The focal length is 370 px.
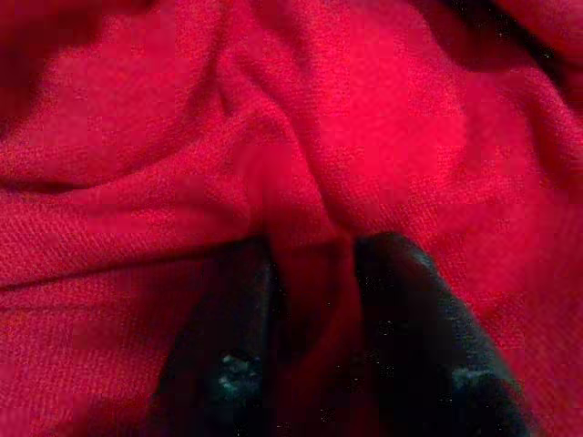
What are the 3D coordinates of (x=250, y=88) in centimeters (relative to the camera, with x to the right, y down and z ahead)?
(-1.0, -3.0, 8.9)

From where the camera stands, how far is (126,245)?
0.08 m

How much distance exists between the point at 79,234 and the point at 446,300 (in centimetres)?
7.8

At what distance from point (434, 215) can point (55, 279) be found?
0.09m

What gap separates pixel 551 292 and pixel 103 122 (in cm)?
11.6

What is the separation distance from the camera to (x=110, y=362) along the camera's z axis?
3.32 inches

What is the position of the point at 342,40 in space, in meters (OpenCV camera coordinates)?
(0.013, -0.043, 0.091)

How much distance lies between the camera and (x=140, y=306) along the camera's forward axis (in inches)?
3.56

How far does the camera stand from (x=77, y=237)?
80 mm

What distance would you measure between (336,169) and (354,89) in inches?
0.82

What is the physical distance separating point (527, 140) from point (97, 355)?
4.87 inches

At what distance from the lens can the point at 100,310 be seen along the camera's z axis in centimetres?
8.9

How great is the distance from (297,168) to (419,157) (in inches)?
1.24

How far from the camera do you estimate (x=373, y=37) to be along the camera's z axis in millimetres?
95

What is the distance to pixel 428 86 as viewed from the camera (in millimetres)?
99

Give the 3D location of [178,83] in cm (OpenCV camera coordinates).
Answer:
(-2.8, -3.2, 8.9)

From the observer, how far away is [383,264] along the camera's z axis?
7.8 centimetres

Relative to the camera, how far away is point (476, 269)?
96 mm
